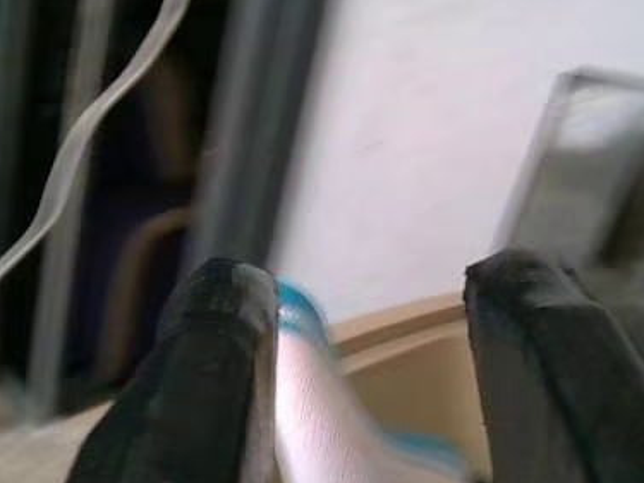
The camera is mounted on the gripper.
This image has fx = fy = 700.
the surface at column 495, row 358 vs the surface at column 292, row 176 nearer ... the surface at column 495, row 358
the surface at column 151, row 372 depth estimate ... 6.7 centimetres
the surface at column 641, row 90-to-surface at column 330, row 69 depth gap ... 33.8 centimetres
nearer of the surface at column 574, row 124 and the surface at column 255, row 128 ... the surface at column 574, row 124
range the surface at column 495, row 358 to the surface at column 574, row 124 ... 32.3 centimetres
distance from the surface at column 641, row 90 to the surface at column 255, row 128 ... 42.6 centimetres
